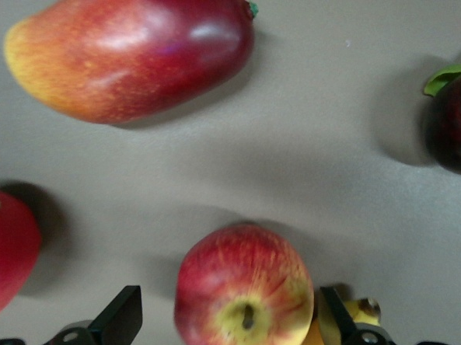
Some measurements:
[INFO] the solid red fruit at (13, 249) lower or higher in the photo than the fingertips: Higher
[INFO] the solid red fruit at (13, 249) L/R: Left
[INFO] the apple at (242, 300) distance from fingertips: 3.1 cm
